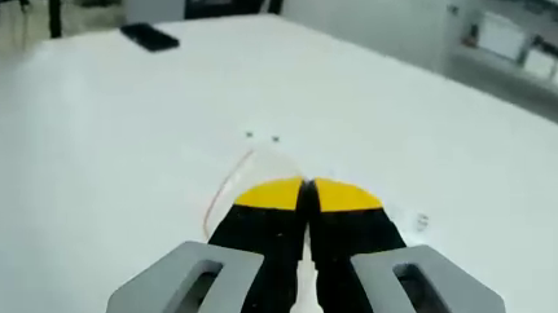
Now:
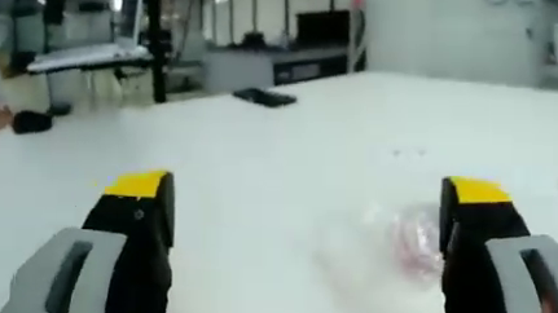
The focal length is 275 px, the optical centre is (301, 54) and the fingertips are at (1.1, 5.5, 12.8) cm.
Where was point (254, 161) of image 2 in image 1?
[113, 121]
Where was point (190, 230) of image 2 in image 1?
[46, 196]
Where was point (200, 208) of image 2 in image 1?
[56, 172]
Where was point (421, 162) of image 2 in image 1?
[271, 150]
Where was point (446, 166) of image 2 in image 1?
[298, 160]
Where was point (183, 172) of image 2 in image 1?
[51, 125]
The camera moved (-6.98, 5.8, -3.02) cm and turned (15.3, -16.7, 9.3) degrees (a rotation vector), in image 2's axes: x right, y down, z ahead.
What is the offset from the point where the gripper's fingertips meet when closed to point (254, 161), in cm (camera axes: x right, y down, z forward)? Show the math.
Match in image 1: (113, 121)
Lens distortion: too large to triangulate
Depth ≈ 33.1 cm
Right of the camera ≈ -6.0 cm
Down from the camera ≈ 13.7 cm
Offset = (right, down, depth) - fingertips = (-6.0, 13.7, 33.1) - (1.1, 5.5, 12.8) = (-7.1, 8.2, 20.3) cm
Would the fingertips close on that exact spot? no
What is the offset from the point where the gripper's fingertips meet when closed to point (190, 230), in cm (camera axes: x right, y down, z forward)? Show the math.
Match in image 1: (46, 196)
Lens distortion: too large to triangulate
Depth ≈ 18.6 cm
Right of the camera ≈ -9.5 cm
Down from the camera ≈ 15.2 cm
Offset = (right, down, depth) - fingertips = (-9.5, 15.2, 18.6) - (1.1, 5.5, 12.8) = (-10.6, 9.7, 5.8) cm
Would the fingertips close on that exact spot? no
